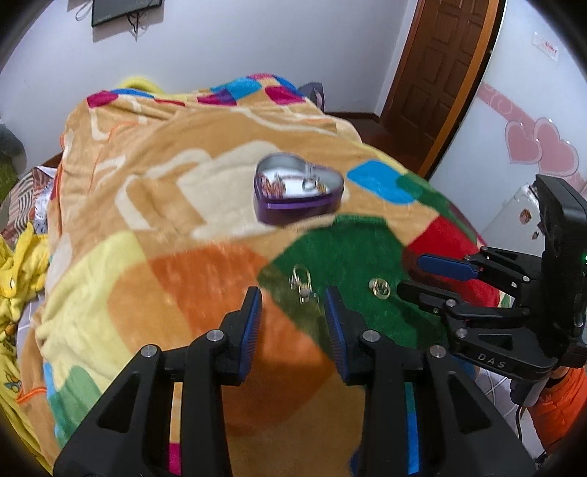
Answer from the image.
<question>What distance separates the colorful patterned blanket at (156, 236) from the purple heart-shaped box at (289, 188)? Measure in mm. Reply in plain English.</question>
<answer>144 millimeters or so.</answer>
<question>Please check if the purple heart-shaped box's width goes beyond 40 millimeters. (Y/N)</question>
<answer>Y</answer>
